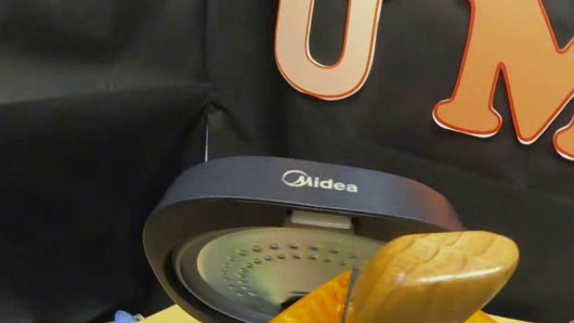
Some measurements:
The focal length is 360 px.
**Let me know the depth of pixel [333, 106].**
669 mm.

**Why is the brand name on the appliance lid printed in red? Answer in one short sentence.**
The brand name isn't red; it's printed in white.

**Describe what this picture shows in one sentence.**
A dark Midea appliance with its lid raised stands in front of a black cloth backdrop with large cut-out letters, and a rounded wooden object is in the foreground.

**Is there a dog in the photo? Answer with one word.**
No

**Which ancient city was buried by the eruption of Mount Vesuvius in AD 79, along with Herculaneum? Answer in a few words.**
Pompeii

